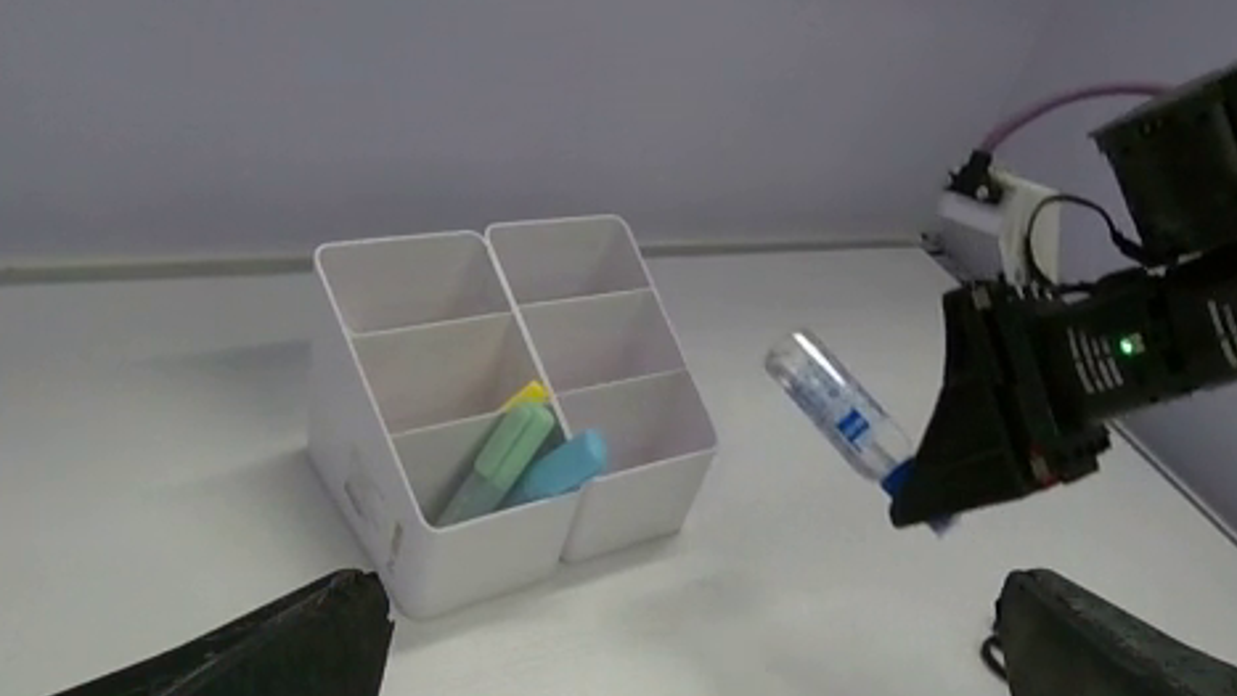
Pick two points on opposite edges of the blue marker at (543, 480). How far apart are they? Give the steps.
Physical size: about 6.0 cm
Edge pixels: (507, 500), (605, 447)
Apparent size = sqrt((605 - 507)^2 + (500 - 447)^2) = 111 px
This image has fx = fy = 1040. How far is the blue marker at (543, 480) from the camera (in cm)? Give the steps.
Distance from the camera = focal length * physical size / apparent size = 1040 * 6.0 / 111 = 56.2 cm
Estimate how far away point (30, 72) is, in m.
0.580
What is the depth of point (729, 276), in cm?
89.3
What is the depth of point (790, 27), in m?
0.829
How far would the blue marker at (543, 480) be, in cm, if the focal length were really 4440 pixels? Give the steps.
Distance from the camera = focal length * physical size / apparent size = 4440 * 6.0 / 111 = 240.0 cm
